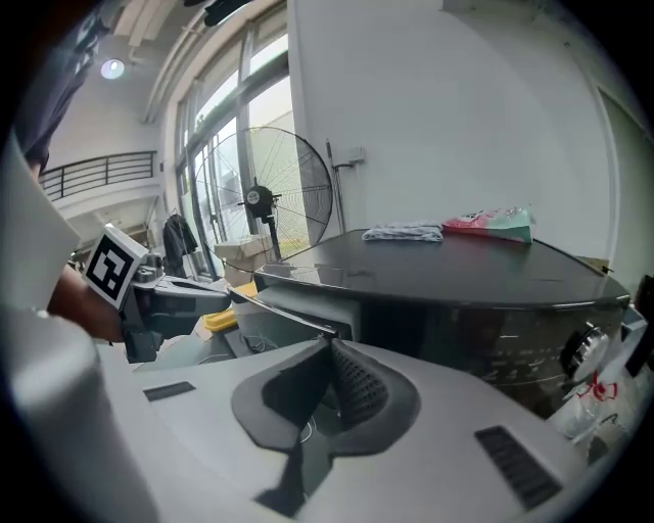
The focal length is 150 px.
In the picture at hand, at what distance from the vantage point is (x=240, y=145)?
1397 millimetres

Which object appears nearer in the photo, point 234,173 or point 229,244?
point 229,244

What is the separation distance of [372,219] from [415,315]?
79.0 cm

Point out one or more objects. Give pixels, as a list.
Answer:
- drawer (291, 306)

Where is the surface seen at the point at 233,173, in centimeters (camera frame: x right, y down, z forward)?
(-122.0, -113.1, 158.7)

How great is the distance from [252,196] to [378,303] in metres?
0.819

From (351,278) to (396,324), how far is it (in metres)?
0.071

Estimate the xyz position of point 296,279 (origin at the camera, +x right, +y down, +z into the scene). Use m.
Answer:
(-0.044, 0.021, 0.197)

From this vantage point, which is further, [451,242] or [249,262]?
[249,262]

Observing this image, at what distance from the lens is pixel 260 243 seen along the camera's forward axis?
1.250 meters

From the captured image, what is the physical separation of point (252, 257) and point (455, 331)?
133.1 cm

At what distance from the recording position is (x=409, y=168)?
66.9cm

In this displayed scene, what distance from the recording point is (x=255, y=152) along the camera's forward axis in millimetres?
1385

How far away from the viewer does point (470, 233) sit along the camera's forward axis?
0.295m

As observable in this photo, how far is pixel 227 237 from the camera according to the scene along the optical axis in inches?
79.35

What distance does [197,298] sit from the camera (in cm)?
15.6

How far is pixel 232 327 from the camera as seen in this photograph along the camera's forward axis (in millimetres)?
675

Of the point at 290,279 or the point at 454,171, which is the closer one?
the point at 290,279
